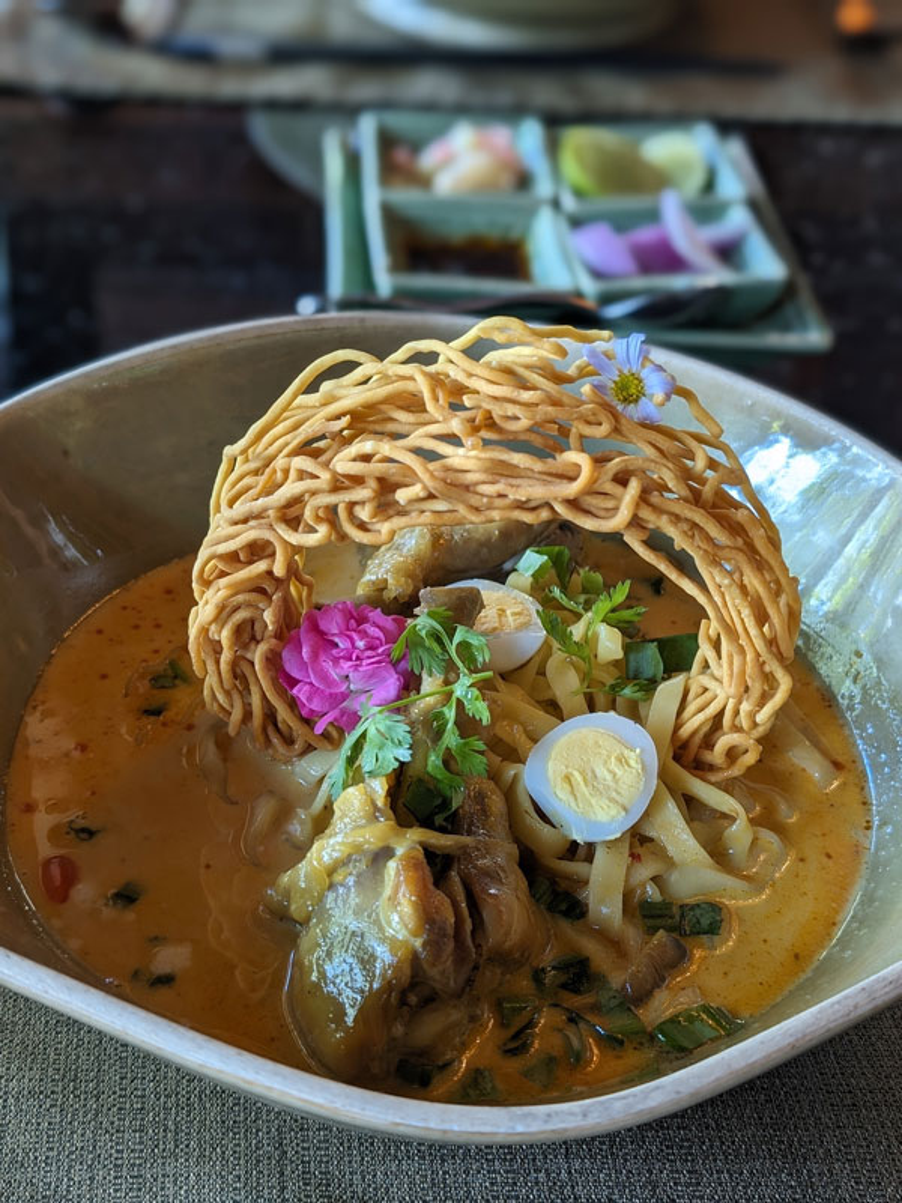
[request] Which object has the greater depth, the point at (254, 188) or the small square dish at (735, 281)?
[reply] Of the point at (254, 188) and the small square dish at (735, 281), the more remote from the camera is the point at (254, 188).
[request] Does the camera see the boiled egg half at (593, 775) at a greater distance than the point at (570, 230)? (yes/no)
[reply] No
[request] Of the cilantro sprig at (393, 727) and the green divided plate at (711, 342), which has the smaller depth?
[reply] The nearer to the camera, of the cilantro sprig at (393, 727) and the green divided plate at (711, 342), is the cilantro sprig.
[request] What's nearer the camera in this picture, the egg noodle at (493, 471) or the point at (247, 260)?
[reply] Looking at the egg noodle at (493, 471) and the point at (247, 260), the camera sits closer to the egg noodle at (493, 471).
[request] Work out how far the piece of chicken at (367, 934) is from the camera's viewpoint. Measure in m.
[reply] The piece of chicken at (367, 934) is at a depth of 0.339 meters.
